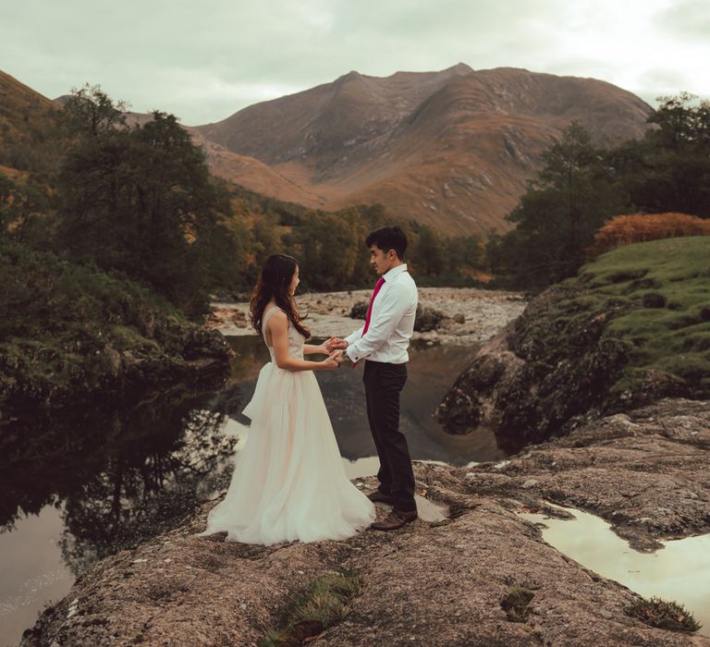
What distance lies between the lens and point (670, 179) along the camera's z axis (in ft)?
127

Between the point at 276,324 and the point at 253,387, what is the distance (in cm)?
1790

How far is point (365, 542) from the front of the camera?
19.9ft

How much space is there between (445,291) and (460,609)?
7308 centimetres

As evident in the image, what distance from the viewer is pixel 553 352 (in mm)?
17656

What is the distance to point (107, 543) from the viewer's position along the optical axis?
1134 cm

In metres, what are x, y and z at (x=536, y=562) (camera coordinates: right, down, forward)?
(1.60, 2.10, 5.03)

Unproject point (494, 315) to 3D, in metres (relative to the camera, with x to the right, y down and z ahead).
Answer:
(11.38, -0.64, 46.72)

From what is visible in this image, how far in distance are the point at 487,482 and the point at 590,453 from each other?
197cm

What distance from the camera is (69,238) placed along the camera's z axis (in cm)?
3431

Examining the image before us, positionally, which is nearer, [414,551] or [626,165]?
[414,551]

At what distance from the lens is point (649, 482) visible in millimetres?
7547

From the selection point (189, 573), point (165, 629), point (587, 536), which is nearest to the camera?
point (165, 629)

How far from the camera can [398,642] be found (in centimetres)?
389

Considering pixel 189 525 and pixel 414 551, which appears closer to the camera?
pixel 414 551

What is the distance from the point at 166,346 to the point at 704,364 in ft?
70.9

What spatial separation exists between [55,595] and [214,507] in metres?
4.71

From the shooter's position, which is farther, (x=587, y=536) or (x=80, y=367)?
(x=80, y=367)

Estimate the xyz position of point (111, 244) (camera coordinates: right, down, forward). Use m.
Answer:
(-14.29, -4.64, 33.50)

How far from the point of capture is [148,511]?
501 inches

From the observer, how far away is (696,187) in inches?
1492

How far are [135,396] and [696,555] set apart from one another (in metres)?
20.1

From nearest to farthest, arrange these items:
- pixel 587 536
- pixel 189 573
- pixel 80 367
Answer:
1. pixel 189 573
2. pixel 587 536
3. pixel 80 367
